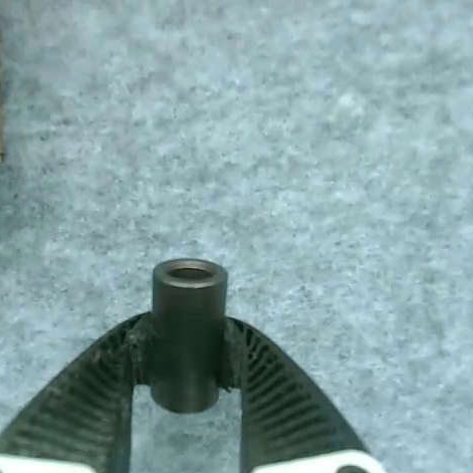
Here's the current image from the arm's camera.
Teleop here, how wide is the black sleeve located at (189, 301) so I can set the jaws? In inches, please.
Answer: 0.7 inches
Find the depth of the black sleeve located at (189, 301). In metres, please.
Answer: 0.107 metres
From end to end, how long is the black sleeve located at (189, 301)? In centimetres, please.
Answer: 3.9 centimetres
